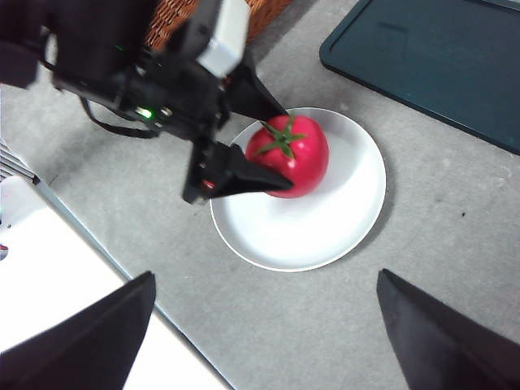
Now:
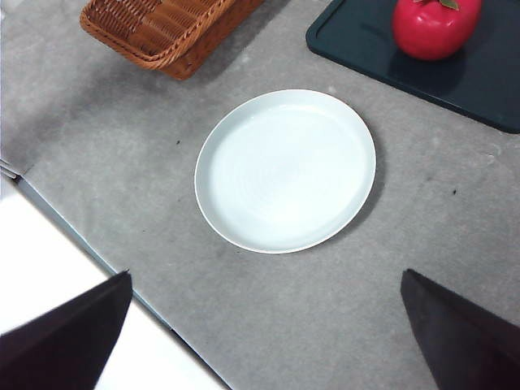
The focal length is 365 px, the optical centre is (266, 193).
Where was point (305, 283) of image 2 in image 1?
[314, 301]
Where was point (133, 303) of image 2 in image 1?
[153, 312]
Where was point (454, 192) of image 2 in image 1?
[463, 214]
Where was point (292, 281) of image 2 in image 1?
[302, 298]
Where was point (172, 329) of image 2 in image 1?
[188, 339]
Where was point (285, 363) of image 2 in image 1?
[295, 377]
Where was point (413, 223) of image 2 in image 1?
[421, 245]
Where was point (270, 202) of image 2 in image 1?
[283, 219]
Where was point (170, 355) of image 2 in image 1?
[186, 364]
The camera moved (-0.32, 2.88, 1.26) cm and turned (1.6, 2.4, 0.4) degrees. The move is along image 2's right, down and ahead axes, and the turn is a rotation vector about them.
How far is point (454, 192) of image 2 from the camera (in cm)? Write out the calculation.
Same point in image 1: (463, 214)
Lens distortion: small
Corrected for the turn = (463, 214) rotated by (-1.6, -2.4, -0.4) degrees = (444, 222)
Disparity in y = 222 - 192 = 30 px
Pixels from centre = 222 - 193 = 29 px
Depth = (focal length * move down - pixels from centre * move ahead) / disparity = (365 * 2.88 - 29 * 1.26) / 30 = (1051.2 - 36.54) / 30 = 1014.66 / 30 = 33.8 cm
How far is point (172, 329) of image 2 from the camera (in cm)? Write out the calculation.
Same point in image 1: (188, 339)
Lens distortion: small
Corrected for the turn = (188, 339) rotated by (-1.6, -2.4, -0.4) degrees = (172, 353)
Disparity in y = 353 - 329 = 24 px
Pixels from centre = 353 - 193 = 160 px
Depth = (focal length * move down - pixels from centre * move ahead) / disparity = (365 * 2.88 - 160 * 1.26) / 24 = (1051.2 - 201.6) / 24 = 849.6 / 24 = 35.4 cm
